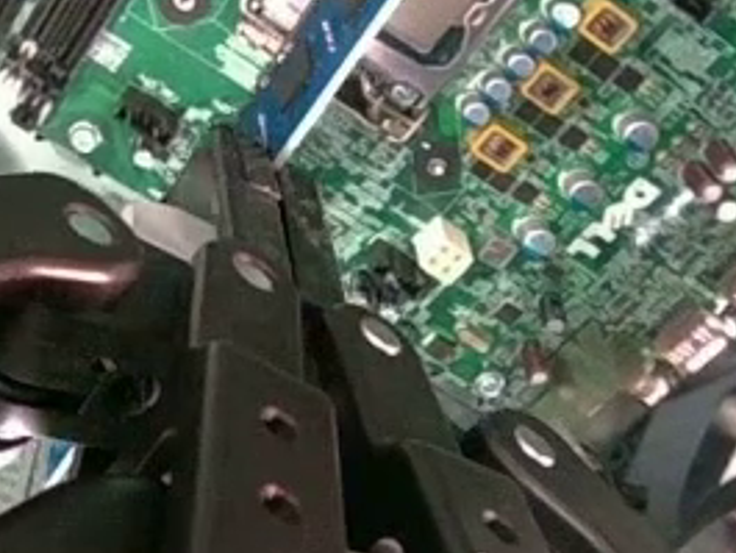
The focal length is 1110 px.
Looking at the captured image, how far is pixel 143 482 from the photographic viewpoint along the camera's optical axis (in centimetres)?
8.9

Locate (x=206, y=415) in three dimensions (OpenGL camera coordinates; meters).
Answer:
(-0.013, -0.012, -0.091)

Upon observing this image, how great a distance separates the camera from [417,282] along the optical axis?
0.30m

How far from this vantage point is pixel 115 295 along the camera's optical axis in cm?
11.6

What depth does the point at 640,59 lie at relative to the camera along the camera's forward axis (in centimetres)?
27.2

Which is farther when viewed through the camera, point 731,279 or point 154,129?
point 731,279

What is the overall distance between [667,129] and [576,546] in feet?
0.60

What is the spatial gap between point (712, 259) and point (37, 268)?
0.758 ft

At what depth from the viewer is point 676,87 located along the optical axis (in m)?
0.28

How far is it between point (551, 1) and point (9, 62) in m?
0.12

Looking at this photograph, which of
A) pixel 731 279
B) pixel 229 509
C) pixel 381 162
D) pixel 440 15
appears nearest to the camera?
pixel 229 509

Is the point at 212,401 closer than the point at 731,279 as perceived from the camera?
Yes

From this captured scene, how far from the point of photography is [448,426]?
0.12m

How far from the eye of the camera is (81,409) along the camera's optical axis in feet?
0.36

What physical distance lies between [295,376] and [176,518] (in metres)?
0.03

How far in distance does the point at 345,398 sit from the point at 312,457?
2.5 centimetres

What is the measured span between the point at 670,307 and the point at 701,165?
0.141 feet

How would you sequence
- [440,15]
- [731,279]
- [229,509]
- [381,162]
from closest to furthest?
1. [229,509]
2. [440,15]
3. [381,162]
4. [731,279]

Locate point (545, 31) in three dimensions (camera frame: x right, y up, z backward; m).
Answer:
(0.039, 0.055, -0.258)

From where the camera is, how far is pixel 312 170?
0.28m

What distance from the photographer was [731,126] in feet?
0.93

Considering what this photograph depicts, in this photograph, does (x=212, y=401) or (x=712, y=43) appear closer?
(x=212, y=401)

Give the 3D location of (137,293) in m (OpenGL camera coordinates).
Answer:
(-0.026, -0.002, -0.121)
